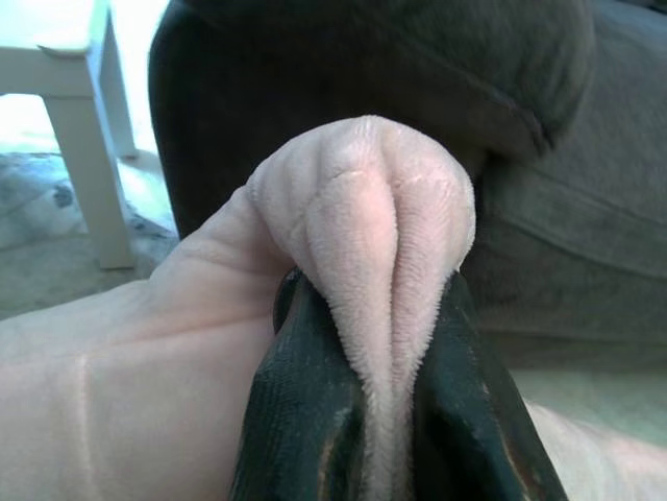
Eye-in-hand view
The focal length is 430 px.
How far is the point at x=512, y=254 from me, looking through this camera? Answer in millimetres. 334mm.
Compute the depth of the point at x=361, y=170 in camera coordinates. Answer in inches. 2.6in.
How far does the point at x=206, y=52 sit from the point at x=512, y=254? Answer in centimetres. 26.1cm.
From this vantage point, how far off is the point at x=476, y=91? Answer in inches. 8.2in.
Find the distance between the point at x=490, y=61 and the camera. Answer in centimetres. 19.8cm.
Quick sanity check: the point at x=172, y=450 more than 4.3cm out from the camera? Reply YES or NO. YES.
